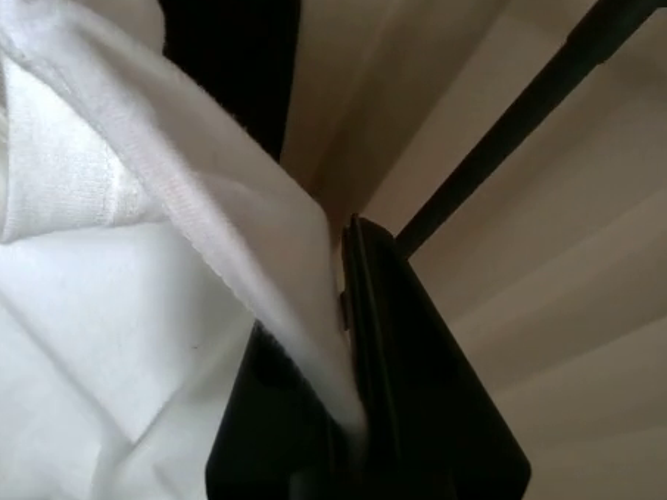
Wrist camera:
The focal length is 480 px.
The Euclidean distance from the surface at <663, 36> to the surface at <555, 77> measures 240 millimeters.
The Euclidean distance from the surface at <647, 88> to the surface at <458, 16> measures 180 millimeters.
The Euclidean distance from the surface at <498, 230> to the surface at <636, 88> measures 251 millimeters.
Measured from the camera, the surface at <555, 77> is 244 millimeters away.
The surface at <458, 16> appears at a camera distance of 473 millimeters.
From the look of it, the surface at <647, 88> is 437 millimeters from the camera.
As for the surface at <636, 88> and the surface at <498, 230>, the farther away is the surface at <498, 230>.
The distance from the camera to the surface at <663, 36> is 403 millimeters.
